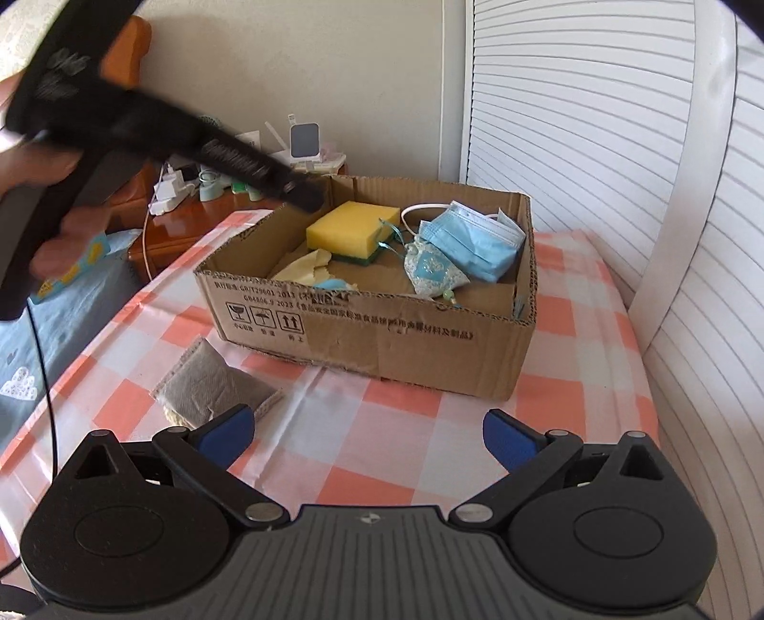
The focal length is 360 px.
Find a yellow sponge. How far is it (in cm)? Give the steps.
Location: (348, 231)
Edges: (312, 224), (390, 236)
Span in pixels = √((390 − 312)² + (236 − 224)²) = 79 px
Physical span ≈ 8.1 cm
Depth = focal length × physical span ÷ span in pixels = 360 × 8.1 ÷ 79 = 36.9 cm
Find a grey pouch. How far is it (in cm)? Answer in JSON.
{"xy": [200, 388], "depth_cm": 23.3}
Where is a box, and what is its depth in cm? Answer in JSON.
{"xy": [380, 330], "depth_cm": 22.6}
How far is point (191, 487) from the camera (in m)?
0.068
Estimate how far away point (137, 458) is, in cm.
7.8
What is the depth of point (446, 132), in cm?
87.3
